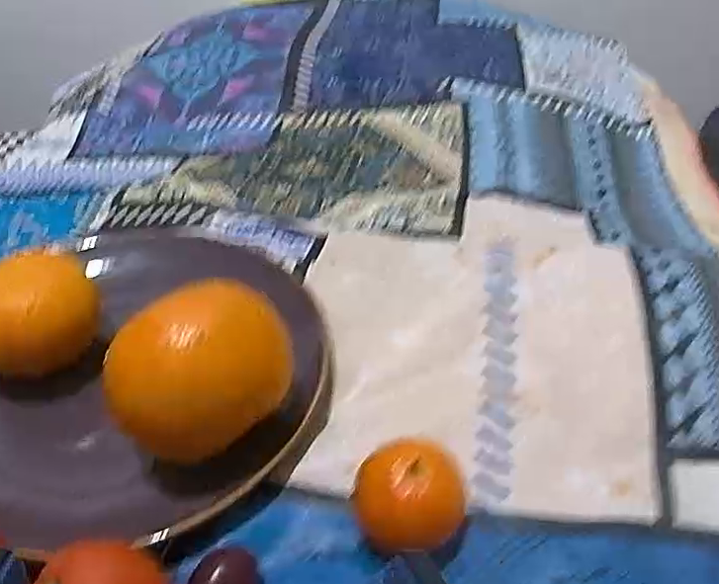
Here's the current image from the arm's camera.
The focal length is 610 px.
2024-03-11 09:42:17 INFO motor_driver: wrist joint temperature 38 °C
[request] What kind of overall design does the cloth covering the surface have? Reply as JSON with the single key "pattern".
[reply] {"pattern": "patchwork"}
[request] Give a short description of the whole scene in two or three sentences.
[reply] Several round fruits are on and around a dark purple plate, with two orange ones on the plate and another orange one beside it. Everything rests on a patchwork-style cloth with blue, cream, purple and green patches. A plain grey surface is visible behind the cloth.
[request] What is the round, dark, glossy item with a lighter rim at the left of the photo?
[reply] A plate
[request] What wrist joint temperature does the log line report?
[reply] 38 °C
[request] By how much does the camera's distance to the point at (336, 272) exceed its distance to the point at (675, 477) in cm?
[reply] Relative to the point at (675, 477), the point at (336, 272) is further back by 11.7cm.
